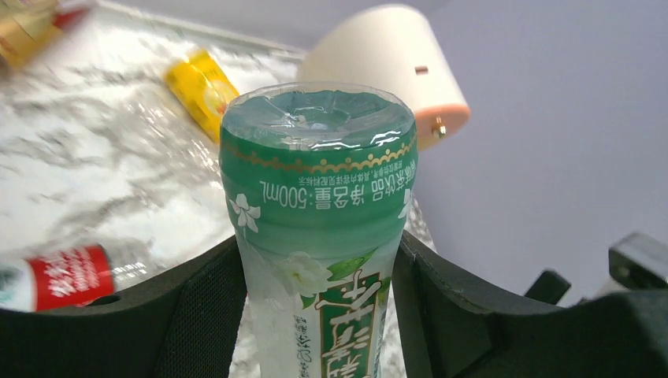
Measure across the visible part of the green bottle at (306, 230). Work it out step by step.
Real span ≈ 4.7 cm
Edge pixels: (235, 230), (401, 230)
Span in pixels = 401 - 235 = 166 px
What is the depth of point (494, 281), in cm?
76.7
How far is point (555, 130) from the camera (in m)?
0.656
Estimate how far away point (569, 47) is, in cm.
62.6
